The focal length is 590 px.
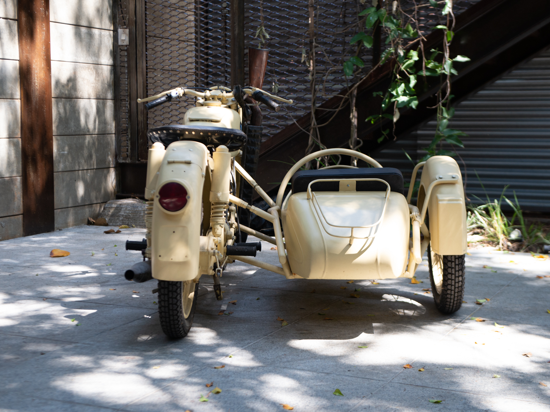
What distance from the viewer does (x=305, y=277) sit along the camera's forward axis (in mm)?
3319

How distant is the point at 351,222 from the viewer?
328 cm

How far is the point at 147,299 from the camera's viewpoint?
162 inches

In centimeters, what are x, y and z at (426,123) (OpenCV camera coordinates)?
(191, -104, 747)

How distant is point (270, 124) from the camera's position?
300 inches

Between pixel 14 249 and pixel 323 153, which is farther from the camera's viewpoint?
pixel 14 249

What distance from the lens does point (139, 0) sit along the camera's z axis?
25.2ft

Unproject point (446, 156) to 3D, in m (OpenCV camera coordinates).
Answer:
(1.12, -0.32, 3.87)

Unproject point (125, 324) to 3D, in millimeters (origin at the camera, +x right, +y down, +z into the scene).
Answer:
(-896, 713, 3520)

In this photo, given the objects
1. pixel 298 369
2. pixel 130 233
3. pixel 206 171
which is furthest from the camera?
pixel 130 233

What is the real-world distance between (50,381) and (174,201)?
100 cm

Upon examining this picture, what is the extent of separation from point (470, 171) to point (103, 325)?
215 inches

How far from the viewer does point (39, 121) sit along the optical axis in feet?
21.2

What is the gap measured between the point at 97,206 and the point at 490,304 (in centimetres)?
517

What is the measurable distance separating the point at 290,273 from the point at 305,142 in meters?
3.72

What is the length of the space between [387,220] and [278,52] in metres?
4.84

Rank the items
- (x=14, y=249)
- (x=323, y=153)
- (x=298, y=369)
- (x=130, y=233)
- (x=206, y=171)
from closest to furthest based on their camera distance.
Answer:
1. (x=298, y=369)
2. (x=206, y=171)
3. (x=323, y=153)
4. (x=14, y=249)
5. (x=130, y=233)

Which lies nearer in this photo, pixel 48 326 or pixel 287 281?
pixel 48 326

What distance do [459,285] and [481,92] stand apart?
4461 mm

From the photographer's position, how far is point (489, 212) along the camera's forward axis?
6.82m

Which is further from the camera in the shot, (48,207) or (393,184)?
(48,207)

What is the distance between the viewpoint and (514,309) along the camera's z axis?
3930 millimetres

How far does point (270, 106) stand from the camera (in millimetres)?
4063
